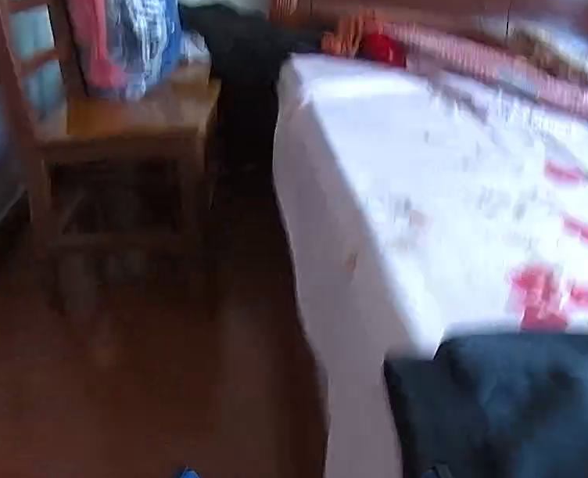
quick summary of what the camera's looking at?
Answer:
A blurry view of a bedroom with a bed under a white sheet with red patterns, dark fabric on its near corner, and a wooden chair holding a plastic bag.
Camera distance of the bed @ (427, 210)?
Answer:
~51.8 centimetres.
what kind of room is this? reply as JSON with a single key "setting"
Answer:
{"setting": "bedroom"}
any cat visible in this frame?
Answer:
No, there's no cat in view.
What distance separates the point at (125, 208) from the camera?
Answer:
~128.0 centimetres.
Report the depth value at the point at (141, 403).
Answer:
~88.6 centimetres.
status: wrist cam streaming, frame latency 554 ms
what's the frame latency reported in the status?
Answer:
The reported frame latency is 554 ms.
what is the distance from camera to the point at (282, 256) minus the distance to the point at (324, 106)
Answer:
~47.9 centimetres.
